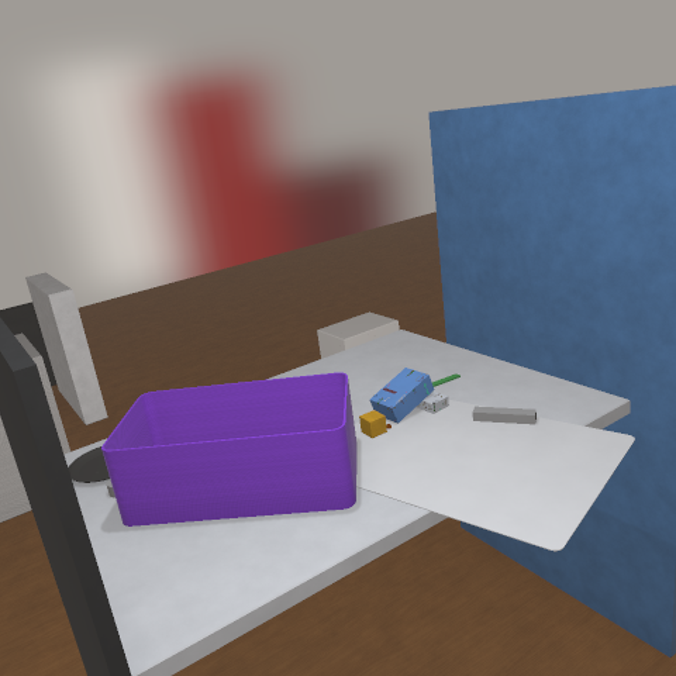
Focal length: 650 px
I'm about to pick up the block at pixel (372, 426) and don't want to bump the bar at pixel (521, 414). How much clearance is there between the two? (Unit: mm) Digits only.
152
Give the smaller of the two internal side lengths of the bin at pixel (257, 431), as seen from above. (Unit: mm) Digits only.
200
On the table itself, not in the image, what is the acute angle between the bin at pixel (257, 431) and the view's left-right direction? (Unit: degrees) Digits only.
2
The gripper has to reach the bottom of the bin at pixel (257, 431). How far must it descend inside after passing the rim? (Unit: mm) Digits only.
127
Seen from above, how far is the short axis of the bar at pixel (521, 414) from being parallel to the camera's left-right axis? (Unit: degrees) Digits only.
67
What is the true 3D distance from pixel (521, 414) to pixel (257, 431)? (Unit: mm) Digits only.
457
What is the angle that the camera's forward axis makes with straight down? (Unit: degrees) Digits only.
70
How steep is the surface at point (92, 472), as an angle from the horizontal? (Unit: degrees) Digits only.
4
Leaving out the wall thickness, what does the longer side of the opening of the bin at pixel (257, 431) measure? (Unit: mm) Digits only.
356
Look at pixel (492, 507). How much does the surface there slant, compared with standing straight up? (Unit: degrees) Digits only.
90
